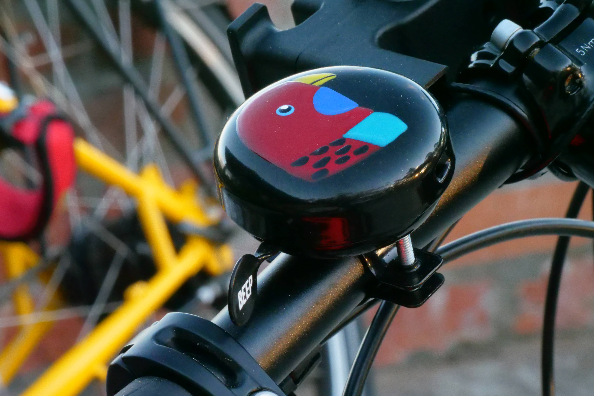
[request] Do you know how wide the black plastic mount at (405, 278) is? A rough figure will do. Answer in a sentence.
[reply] I'd say 18 millimeters.
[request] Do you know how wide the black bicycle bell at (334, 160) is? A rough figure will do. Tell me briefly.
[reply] About 57 millimeters, judging by the image.
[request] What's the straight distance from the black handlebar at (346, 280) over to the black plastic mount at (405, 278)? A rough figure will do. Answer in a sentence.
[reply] It's about 16 millimeters.
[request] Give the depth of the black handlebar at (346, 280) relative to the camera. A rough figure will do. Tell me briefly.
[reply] 258 millimeters or so.
